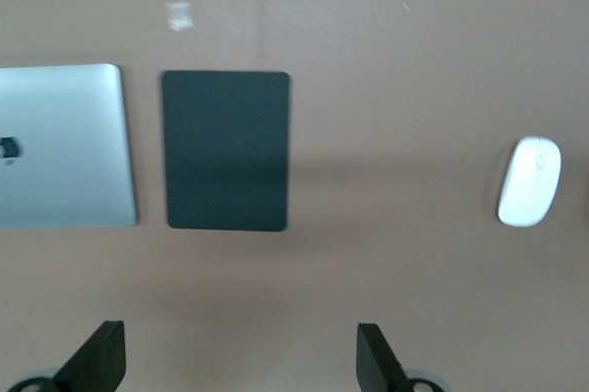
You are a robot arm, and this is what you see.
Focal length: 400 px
- From the wrist camera, does the small white scrap located at <178, 11> show up left or right of the gripper?
- Left.
- What's the approach-axis offset to the small white scrap located at <178, 11> from the fingertips?
- 325 mm.
- To get the small white scrap located at <178, 11> straight ahead of the gripper, up or down in its camera view?
- Up.
